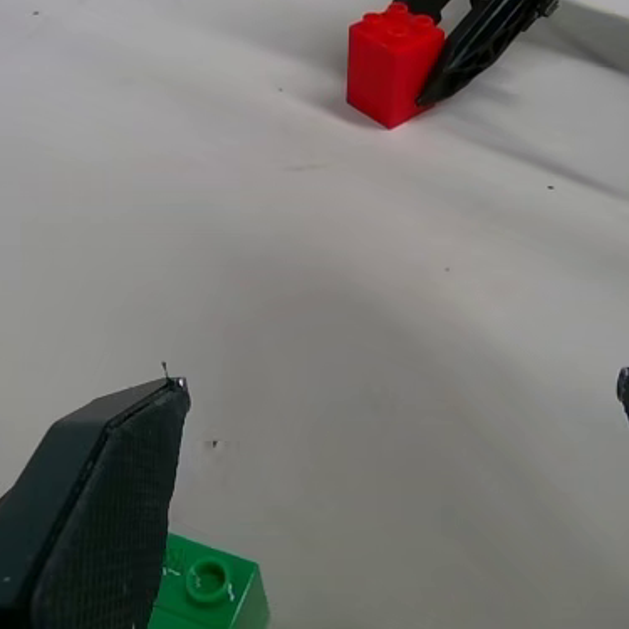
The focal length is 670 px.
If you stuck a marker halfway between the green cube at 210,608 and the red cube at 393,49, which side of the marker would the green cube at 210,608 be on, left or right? Left
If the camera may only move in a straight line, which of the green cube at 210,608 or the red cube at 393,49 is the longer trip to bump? The red cube
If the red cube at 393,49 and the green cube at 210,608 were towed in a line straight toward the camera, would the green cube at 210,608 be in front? Yes
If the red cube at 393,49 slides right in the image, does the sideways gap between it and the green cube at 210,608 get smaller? No
